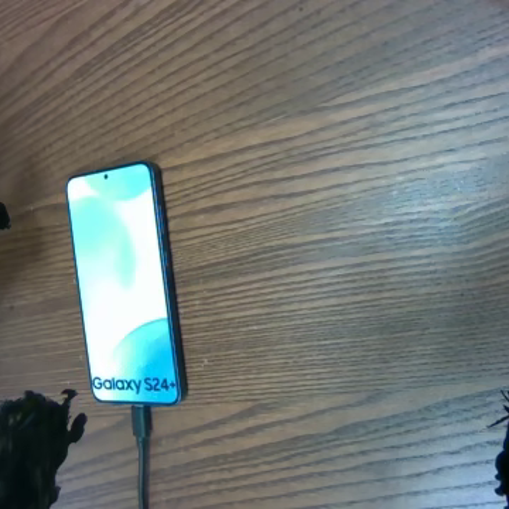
Q1. How far is it from the fingertips to the phone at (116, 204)? Reply in plain English.
A1. My estimate: 9.5 in.

